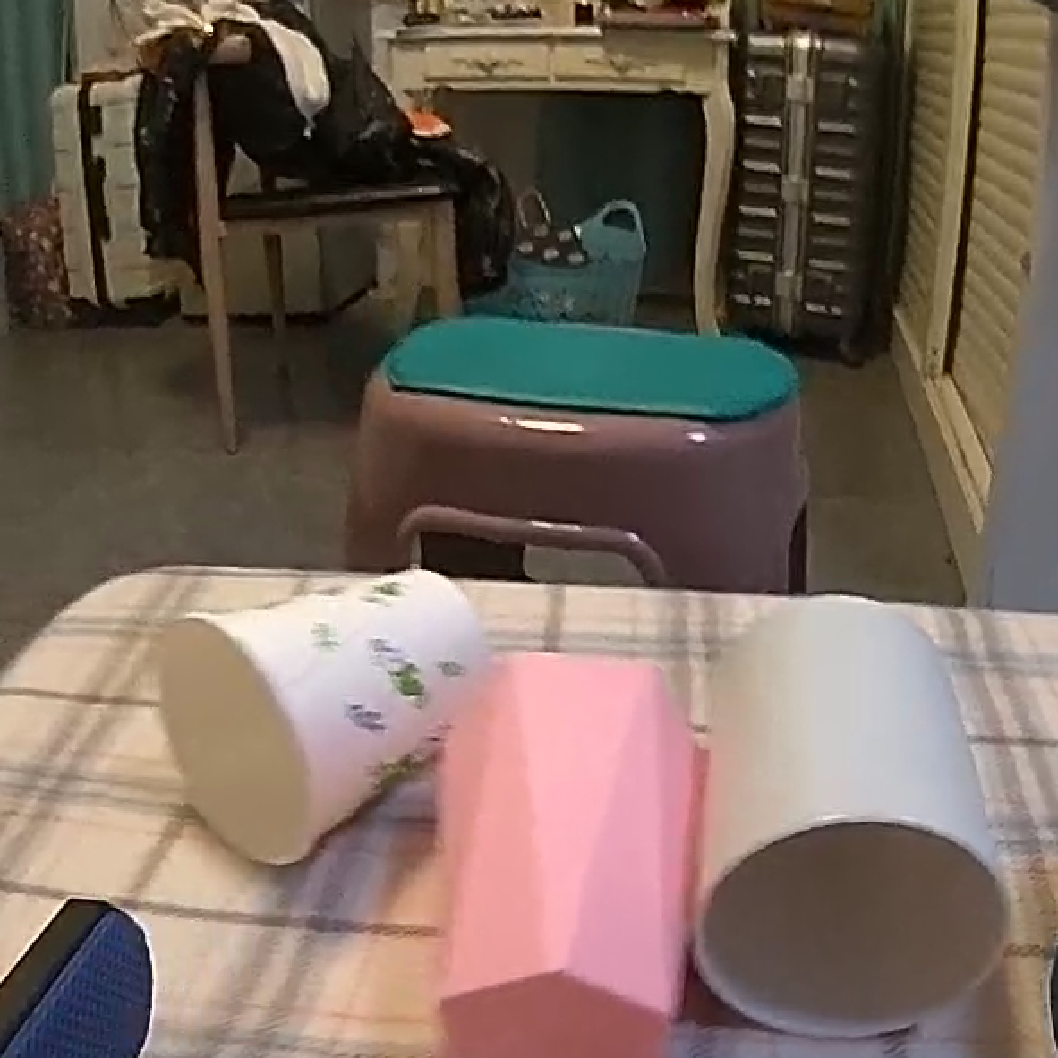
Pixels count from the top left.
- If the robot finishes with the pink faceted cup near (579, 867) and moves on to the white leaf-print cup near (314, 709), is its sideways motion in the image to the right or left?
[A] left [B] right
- A
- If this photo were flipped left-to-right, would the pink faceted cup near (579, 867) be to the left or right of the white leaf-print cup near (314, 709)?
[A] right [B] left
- B
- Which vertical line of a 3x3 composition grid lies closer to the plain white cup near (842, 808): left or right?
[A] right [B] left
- A
